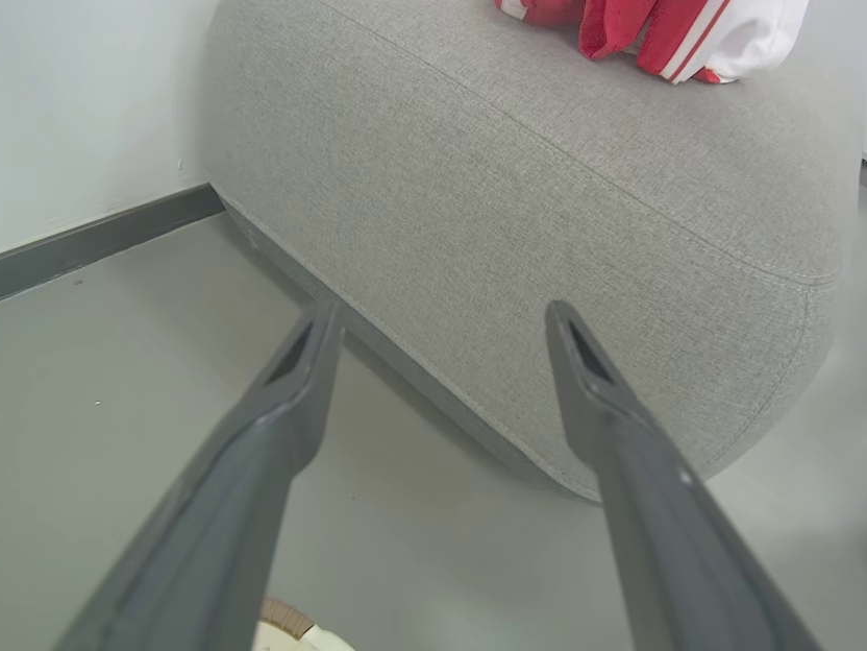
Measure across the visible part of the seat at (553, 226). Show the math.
True size ≈ 53.0 cm
Endpoints: (203, 96), (831, 330)
Apparent size = √((831 - 203)² + (330 - 96)²) = 670 px
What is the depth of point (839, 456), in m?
0.688
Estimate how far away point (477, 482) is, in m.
0.512
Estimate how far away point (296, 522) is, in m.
0.441
